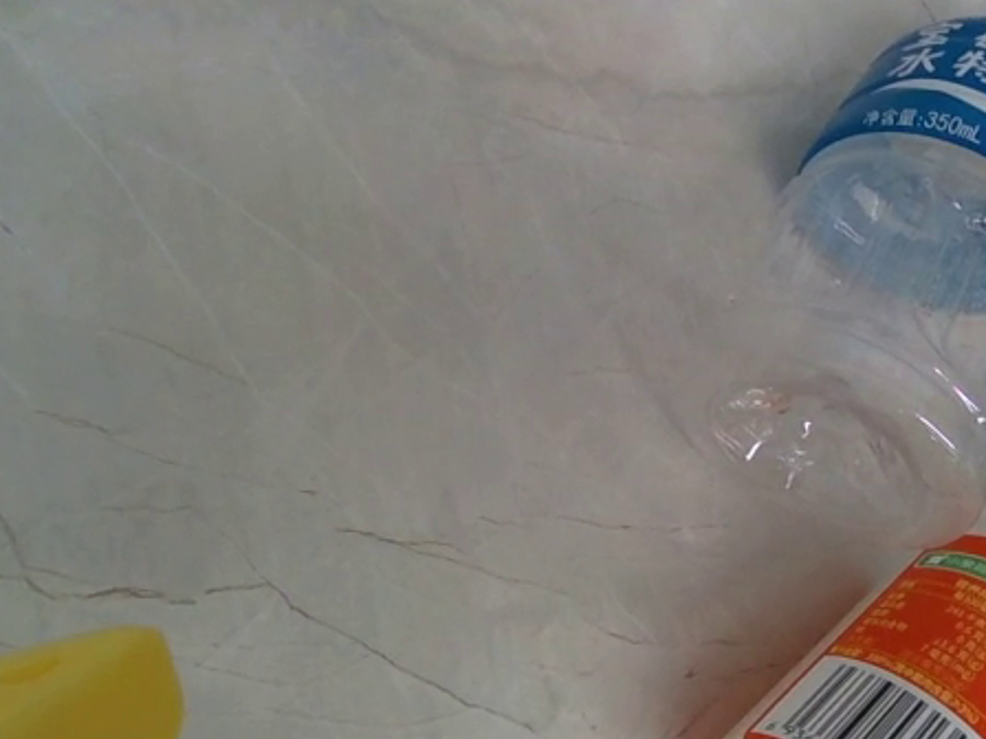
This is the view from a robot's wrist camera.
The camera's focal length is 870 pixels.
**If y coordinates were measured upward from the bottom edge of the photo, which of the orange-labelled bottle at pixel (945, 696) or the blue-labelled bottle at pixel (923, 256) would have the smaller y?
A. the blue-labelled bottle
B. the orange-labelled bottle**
B.

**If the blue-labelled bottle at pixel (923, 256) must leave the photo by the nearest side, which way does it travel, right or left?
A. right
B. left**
A.

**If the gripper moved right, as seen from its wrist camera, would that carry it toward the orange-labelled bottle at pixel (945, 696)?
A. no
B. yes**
B.

